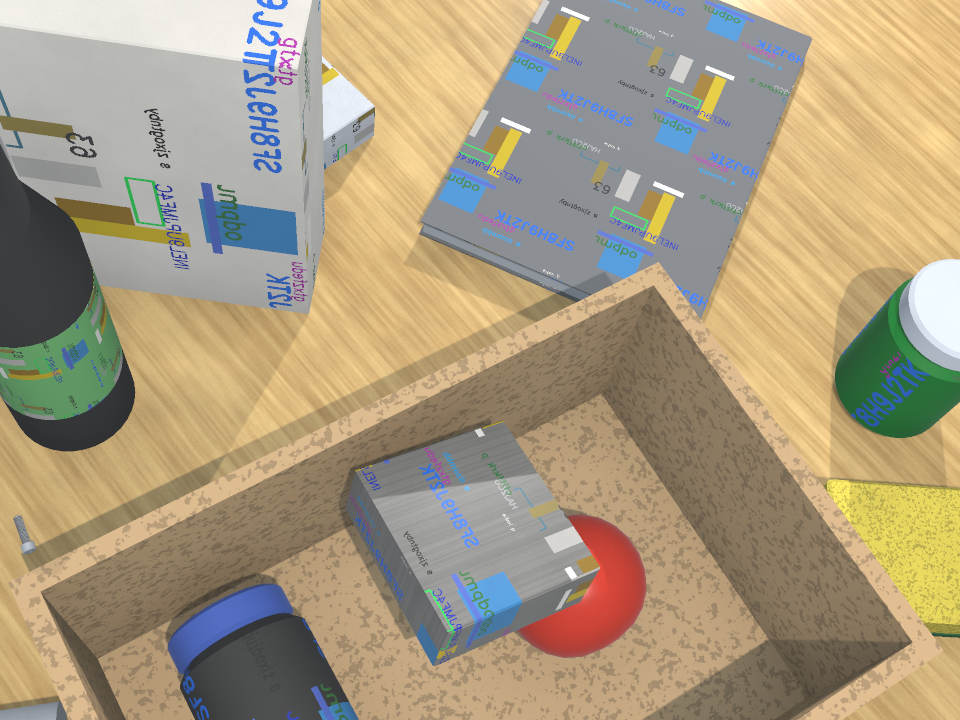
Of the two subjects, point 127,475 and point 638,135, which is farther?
point 638,135

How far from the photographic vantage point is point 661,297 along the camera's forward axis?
0.526m

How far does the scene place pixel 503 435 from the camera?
52.4cm

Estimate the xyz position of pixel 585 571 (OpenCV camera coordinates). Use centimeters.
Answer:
(4.3, 8.7, 48.8)

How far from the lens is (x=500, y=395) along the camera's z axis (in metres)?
0.540

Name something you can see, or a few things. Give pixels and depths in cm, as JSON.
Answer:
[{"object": "box", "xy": [469, 540], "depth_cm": 48.4}, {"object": "bolt", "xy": [24, 536], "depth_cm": 56.4}]

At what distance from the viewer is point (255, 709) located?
1.590ft

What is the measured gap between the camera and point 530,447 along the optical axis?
0.613 meters

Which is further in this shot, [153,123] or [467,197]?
[467,197]

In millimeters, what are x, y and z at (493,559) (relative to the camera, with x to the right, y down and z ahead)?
(5, 81, 481)

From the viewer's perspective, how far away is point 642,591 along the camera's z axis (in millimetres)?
534

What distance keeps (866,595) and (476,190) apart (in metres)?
0.310

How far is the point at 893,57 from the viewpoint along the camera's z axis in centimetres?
76.4

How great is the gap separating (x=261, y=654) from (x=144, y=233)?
21.5 centimetres

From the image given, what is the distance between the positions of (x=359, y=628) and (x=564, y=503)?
121 millimetres

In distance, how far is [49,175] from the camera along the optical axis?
1.774 feet

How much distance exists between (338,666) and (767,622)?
0.680ft
